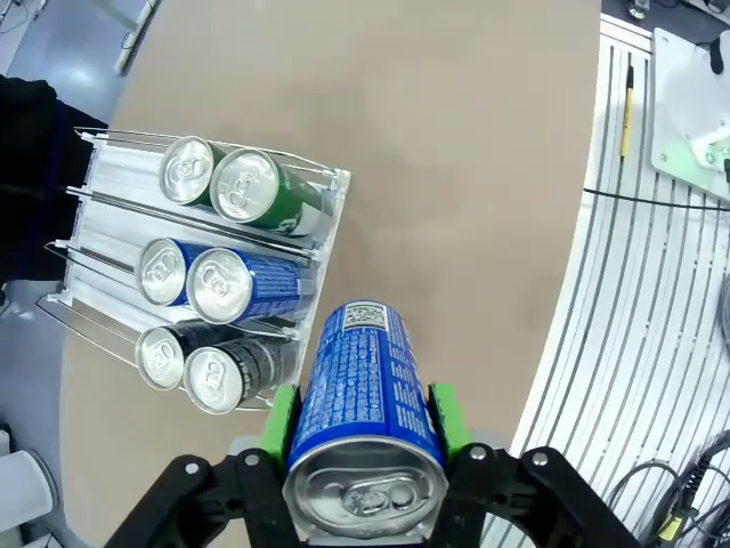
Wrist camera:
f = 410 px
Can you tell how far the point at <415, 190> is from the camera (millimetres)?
390

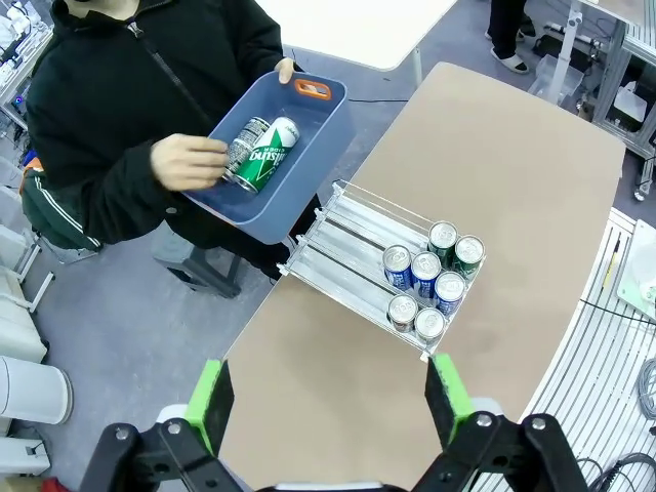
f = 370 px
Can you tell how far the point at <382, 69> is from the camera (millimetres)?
1014

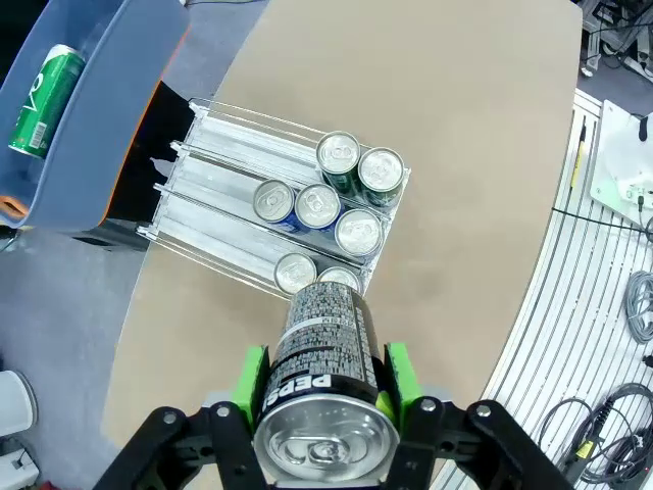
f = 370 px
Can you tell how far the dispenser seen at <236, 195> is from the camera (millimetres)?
571

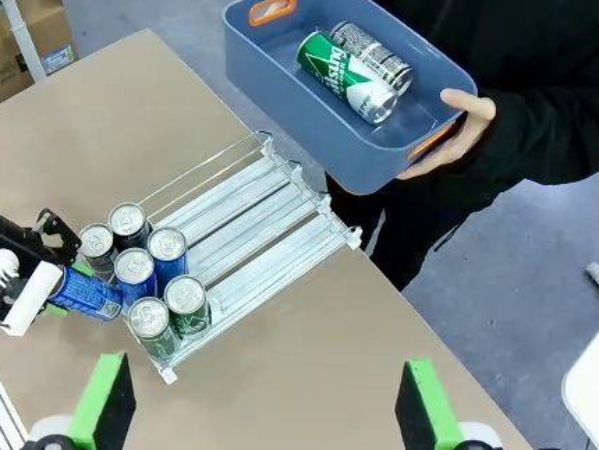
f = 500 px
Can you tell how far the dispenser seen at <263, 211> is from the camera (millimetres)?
830

